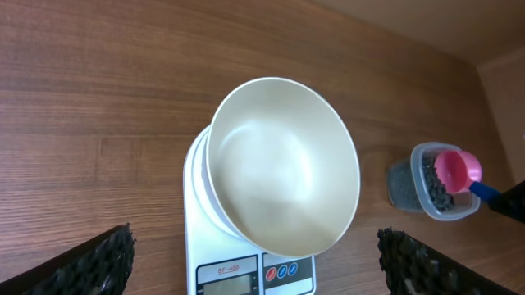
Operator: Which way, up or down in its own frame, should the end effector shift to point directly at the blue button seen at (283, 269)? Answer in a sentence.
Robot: To aim directly at the blue button seen at (283, 269), the end effector must shift, in its own frame, down.
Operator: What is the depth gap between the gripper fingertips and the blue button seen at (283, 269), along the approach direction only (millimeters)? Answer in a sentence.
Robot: Along the gripper's pointing direction, the blue button seen at (283, 269) lies ahead of the fingertips by 140 millimeters.
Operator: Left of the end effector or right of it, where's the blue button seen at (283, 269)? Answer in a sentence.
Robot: Relative to my fingers, the blue button seen at (283, 269) is on my right.
